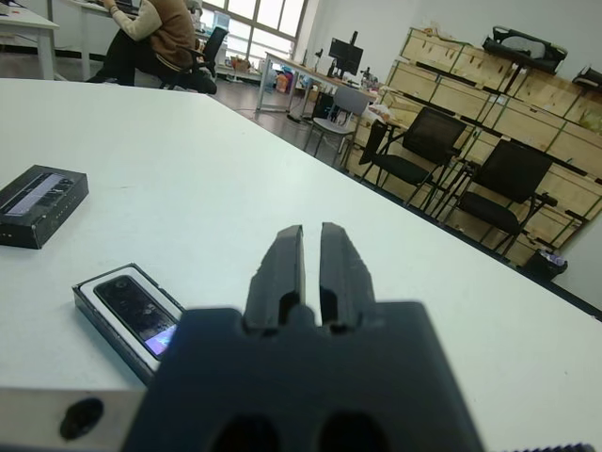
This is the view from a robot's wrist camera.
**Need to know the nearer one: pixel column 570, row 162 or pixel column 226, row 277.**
pixel column 226, row 277

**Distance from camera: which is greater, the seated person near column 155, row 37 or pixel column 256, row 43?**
pixel column 256, row 43

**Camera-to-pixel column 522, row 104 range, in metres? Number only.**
2.12

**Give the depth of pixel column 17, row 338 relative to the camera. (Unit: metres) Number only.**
0.19

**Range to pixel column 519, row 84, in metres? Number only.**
2.11

